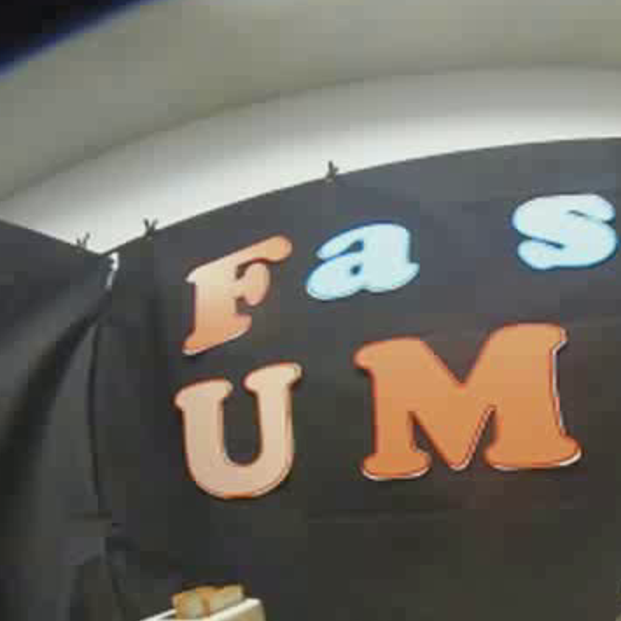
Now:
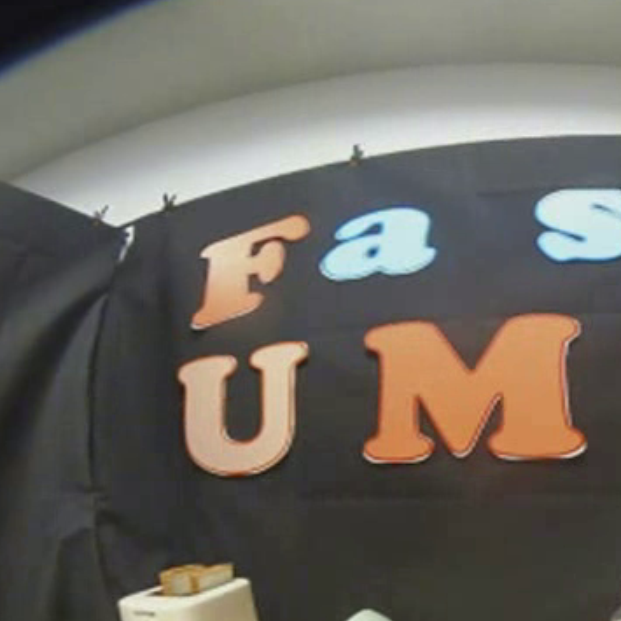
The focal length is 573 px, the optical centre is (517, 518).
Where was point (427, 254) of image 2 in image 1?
[410, 269]
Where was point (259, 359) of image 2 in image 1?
[253, 382]
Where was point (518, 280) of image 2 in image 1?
[502, 291]
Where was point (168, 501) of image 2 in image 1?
[176, 526]
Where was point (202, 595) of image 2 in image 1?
[214, 617]
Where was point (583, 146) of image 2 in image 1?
[556, 151]
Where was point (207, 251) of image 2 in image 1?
[192, 275]
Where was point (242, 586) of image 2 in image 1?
[253, 607]
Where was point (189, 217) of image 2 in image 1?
[172, 241]
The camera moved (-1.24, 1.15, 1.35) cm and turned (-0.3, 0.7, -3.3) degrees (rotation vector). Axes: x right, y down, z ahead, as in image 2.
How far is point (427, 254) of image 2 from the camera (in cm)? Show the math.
Match in image 1: (410, 269)
Lens distortion: too large to triangulate
Estimated depth ≈ 88.0 cm
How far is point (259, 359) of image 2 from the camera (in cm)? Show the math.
Match in image 1: (253, 382)
Lens distortion: too large to triangulate
Estimated depth ≈ 90.8 cm
